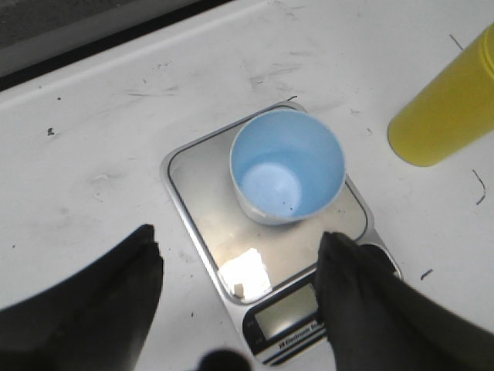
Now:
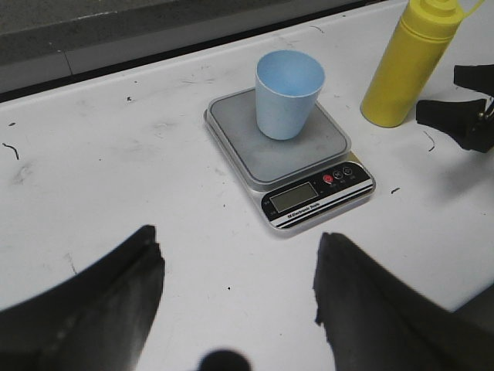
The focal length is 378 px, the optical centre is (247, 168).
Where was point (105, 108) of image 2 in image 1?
[16, 151]
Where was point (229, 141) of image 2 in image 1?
[196, 228]
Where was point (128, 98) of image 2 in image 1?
[49, 131]
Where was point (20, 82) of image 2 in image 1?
out of view
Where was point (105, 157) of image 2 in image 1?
[20, 241]
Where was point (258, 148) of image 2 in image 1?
[239, 240]
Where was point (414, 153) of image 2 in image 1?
[456, 208]
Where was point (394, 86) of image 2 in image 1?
[446, 130]
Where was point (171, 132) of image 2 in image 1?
[116, 190]
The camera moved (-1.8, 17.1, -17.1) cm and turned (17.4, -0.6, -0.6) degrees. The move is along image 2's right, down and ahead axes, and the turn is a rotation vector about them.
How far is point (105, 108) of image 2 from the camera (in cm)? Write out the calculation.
Same point in image 1: (16, 151)
Lens distortion: small
With the camera's turn undone = (16, 151) rotated by (-17.4, 0.6, 0.6) degrees = (14, 265)
Disparity in y = 265 - 108 = 157 px
Pixels from centre = 265 - 168 = 97 px
Depth = (focal length * move down - pixels from centre * move ahead) / disparity = (378 * 17.1 - 97 * (-17.1)) / 157 = (6463.8 - (-1658.7)) / 157 = 8122.5 / 157 = 51.7 cm
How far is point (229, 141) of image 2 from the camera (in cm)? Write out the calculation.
Same point in image 1: (196, 228)
Lens distortion: small
With the camera's turn undone = (196, 228) rotated by (-17.4, 0.6, 0.6) degrees = (194, 355)
Disparity in y = 355 - 141 = 214 px
Pixels from centre = 355 - 168 = 187 px
Depth = (focal length * move down - pixels from centre * move ahead) / disparity = (378 * 17.1 - 187 * (-17.1)) / 214 = (6463.8 - (-3197.7)) / 214 = 9661.5 / 214 = 45.1 cm
